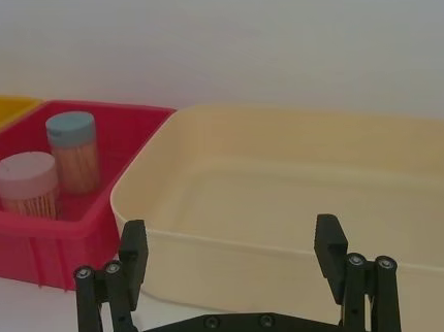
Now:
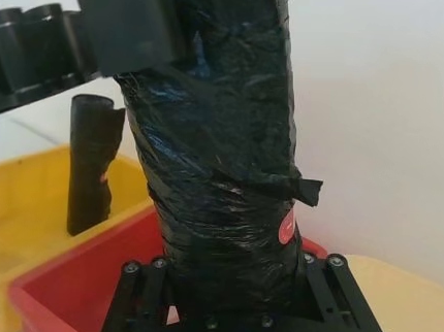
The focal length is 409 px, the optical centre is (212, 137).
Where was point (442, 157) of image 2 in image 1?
[242, 8]
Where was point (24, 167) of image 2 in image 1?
out of view
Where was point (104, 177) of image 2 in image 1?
out of view
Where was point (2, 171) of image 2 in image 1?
out of view
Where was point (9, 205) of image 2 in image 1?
out of view
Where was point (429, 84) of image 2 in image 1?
out of view
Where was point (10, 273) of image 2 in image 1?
out of view
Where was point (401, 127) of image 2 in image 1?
out of view
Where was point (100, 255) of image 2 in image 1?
out of view
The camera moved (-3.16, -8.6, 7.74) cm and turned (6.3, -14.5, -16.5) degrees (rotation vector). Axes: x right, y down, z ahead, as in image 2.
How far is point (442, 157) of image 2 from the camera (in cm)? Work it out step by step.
Match in image 1: (242, 8)
Lens distortion: small
Corrected for the turn = (242, 8) rotated by (-6.3, 14.5, 16.5) degrees = (378, 79)
Shift in y = 79 − 157 = -78 px
Pixels from centre = 79 − 137 = -58 px
Depth = (focal length × move down − pixels from centre × move ahead) / shift = (409 × (-8.6) − (-58) × 7.74) / (-78) = (-3517.4 − (-448.92)) / (-78) = -3068.48 / (-78) = 39.3 cm
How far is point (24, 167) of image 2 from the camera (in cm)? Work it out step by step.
Match in image 1: out of view, so can't triangulate
Depth by eye ≈ 48.5 cm
